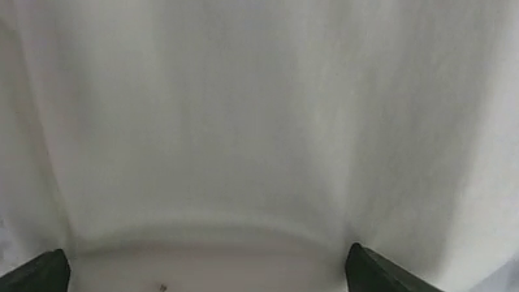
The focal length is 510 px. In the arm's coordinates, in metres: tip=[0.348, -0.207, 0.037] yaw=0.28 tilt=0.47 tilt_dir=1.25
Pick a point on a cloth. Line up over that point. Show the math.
Cloth: at (216, 85)
Going straight down, the gripper lands at: (191, 235)
Error right in the image ≈ 0.008 m
Error up in the image ≈ 0.048 m
Image right, in the arm's axes = (cos(yaw), sin(yaw)) = (cos(0.28), sin(0.28)) = (0.961, 0.276)
Image up, in the arm's axes = (-sin(yaw), cos(yaw)) = (-0.276, 0.961)
Move = error right × image right + error up × image up = 0.008 × (0.961, 0.276) + 0.048 × (-0.276, 0.961) = (-0.006, 0.048) m
New position = tip + move = (0.348, -0.207) + (-0.006, 0.048) = (0.342, -0.159) m
Distance to move = √((-0.006)² + 0.048²) = 0.048 m
Lined up already (within 0.02 m)? 0.048 ≥ 0.02, so no
